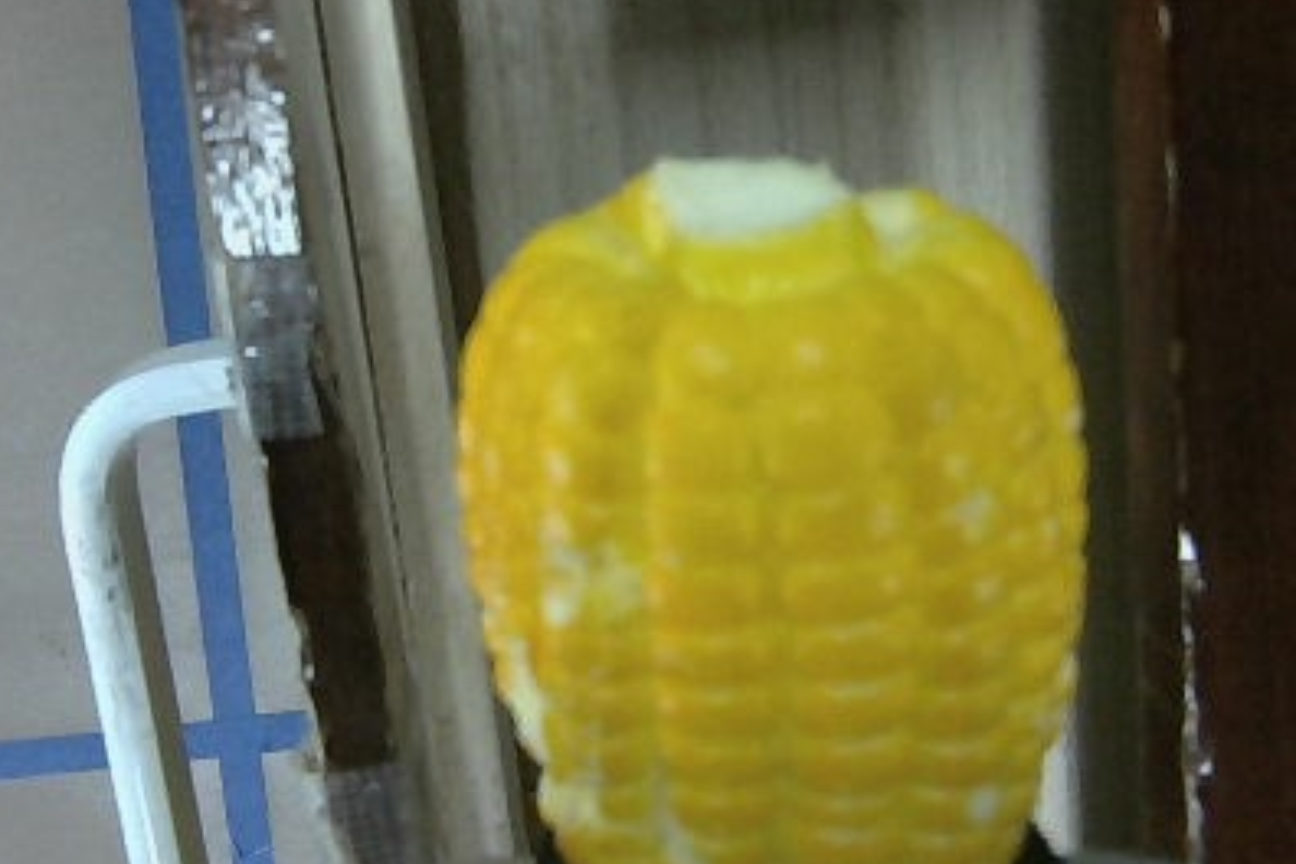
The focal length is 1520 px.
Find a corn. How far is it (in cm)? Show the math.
Location: (777, 453)
Edges: (479, 594), (1081, 594)
Apparent size = 1081 - 479 = 602 px
Real size: about 4.4 cm
Distance from the camera = focal length * real size / apparent size = 1520 * 4.4 / 602 = 11.1 cm
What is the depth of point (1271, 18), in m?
0.153
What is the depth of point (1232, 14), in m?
0.153
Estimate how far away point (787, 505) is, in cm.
10.2
